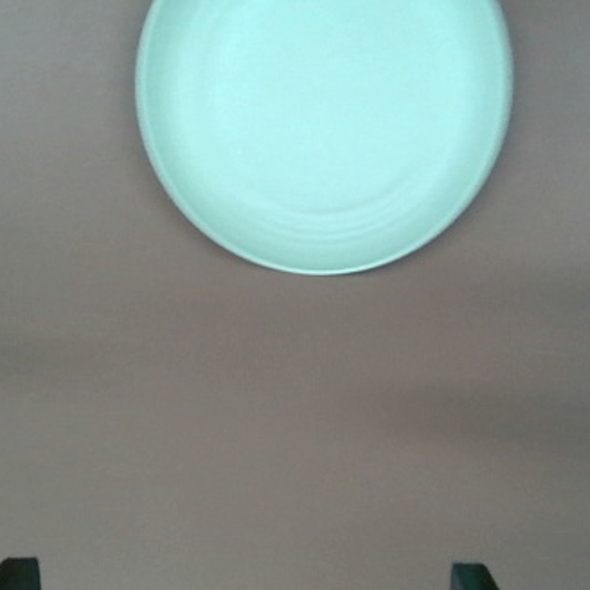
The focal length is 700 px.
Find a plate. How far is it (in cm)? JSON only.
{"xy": [326, 62], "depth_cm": 43.7}
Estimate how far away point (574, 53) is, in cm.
43.2
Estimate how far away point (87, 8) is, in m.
0.437
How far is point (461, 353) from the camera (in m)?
0.484
